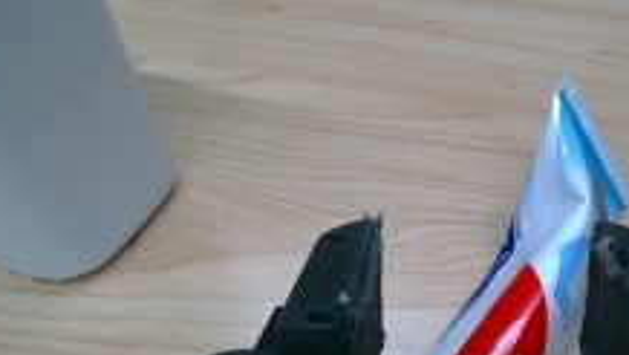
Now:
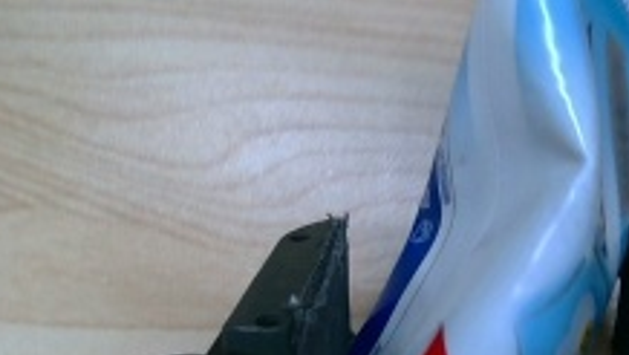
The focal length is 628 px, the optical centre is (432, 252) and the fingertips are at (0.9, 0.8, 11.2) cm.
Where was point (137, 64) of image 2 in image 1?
[347, 192]
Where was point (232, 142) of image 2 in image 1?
[397, 228]
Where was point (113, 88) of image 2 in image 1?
[335, 201]
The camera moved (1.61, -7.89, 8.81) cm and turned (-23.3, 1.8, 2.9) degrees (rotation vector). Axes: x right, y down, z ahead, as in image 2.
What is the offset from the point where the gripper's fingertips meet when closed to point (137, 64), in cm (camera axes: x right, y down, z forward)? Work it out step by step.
Same point in image 1: (347, 192)
Lens distortion: small
Without the rotation = (347, 192) rotated by (23.3, -1.8, -2.9) degrees = (303, -88)
Parallax in x = 303 − 137 = 166 px
Pixels from centre = 303 − 432 = -129 px
Depth = (focal length × move right − pixels from centre × move ahead) / parallax = (628 × 1.61 − (-129) × 8.81) / 166 = (1011.08 − (-1136.49)) / 166 = 2147.57 / 166 = 12.9 cm
Right of the camera = (x − centre x) × depth / focal length = (137 − 432) × 12.9 / 628 = -6.1 cm
Down from the camera = (y − centre y) × depth / focal length = (64 − 252) × 12.9 / 628 = -3.9 cm
From the fingertips = (right, down, depth) − fingertips = (-6.1, -3.9, 12.9) − (0.9, 0.8, 11.2) = (-7.0, -4.7, 1.7) cm
Between the fingers? no
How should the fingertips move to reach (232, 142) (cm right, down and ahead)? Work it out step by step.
Same point in image 1: (397, 228)
Lens distortion: small
Without the rotation = (397, 228) rotated by (23.3, -1.8, -2.9) degrees = (364, -45)
Parallax in y = -45 − 142 = -187 px
Pixels from centre = -45 − 252 = -297 px
Depth = (focal length × move down − pixels from centre × move ahead) / parallax = (628 × (-7.89) − (-297) × 8.81) / (-187) = (-4954.92 − (-2616.57)) / (-187) = -2338.35 / (-187) = 12.5 cm
Right of the camera = (x − centre x) × depth / focal length = (232 − 432) × 12.5 / 628 = -4.0 cm
Down from the camera = (y − centre y) × depth / focal length = (142 − 252) × 12.5 / 628 = -2.2 cm
From the fingertips = (right, down, depth) − fingertips = (-4.0, -2.2, 12.5) − (0.9, 0.8, 11.2) = (-4.9, -3.0, 1.3) cm
Between the fingers? no
